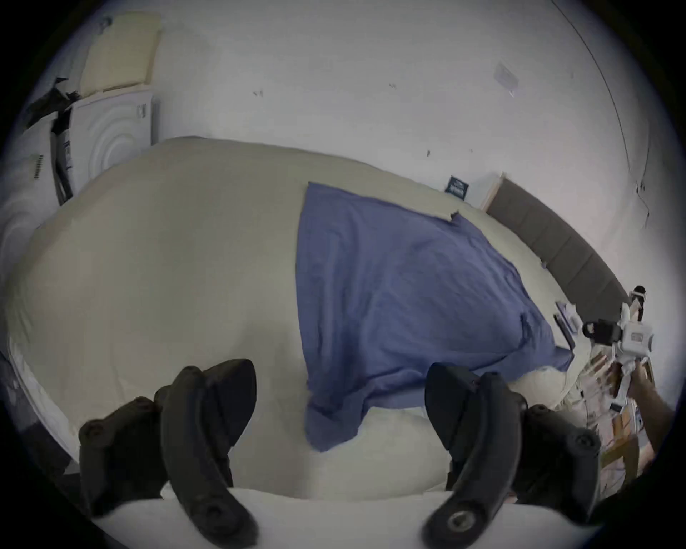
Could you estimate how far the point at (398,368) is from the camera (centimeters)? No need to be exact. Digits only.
21

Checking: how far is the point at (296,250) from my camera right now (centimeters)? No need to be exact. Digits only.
30

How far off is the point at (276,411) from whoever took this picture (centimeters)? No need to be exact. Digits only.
14

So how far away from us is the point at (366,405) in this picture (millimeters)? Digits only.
171

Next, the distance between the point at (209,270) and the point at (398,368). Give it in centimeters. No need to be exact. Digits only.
26

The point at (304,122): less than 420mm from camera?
No.

